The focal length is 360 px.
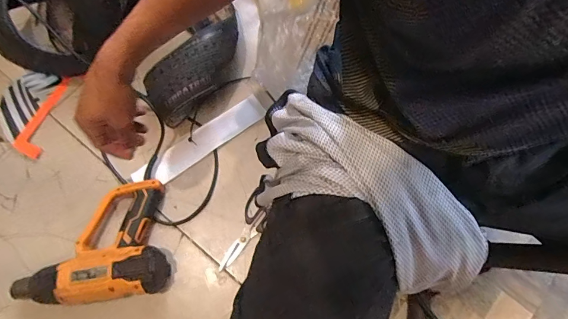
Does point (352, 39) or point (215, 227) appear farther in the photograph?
point (215, 227)

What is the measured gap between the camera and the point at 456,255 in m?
0.41

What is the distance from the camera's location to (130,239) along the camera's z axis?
0.64 m

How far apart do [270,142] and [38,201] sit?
0.55 m

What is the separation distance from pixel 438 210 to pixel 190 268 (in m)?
0.46

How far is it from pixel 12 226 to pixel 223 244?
40.7cm

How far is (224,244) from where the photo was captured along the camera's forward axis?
0.69 meters

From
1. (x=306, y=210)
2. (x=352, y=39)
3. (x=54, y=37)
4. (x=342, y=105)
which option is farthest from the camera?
(x=54, y=37)

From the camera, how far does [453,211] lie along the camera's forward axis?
40.7cm

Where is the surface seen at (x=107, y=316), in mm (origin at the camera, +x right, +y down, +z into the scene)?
(-316, 281, 641)

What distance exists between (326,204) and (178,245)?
0.41 metres

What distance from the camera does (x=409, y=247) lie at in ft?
1.30

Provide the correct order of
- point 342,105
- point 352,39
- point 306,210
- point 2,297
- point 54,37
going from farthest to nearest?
point 54,37
point 2,297
point 342,105
point 306,210
point 352,39

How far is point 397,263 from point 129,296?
49.1 centimetres

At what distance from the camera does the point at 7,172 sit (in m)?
0.71

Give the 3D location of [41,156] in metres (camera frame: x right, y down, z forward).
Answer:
(-0.488, -0.005, 0.722)

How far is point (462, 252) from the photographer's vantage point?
41.0cm

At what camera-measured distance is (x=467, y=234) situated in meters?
0.41

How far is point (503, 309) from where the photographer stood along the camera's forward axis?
2.141 ft

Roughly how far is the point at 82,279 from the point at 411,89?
0.57 meters

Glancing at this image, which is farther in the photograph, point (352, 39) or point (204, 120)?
point (204, 120)

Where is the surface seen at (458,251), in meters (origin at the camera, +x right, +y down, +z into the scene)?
(0.198, 0.104, 0.409)

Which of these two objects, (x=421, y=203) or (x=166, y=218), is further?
(x=166, y=218)
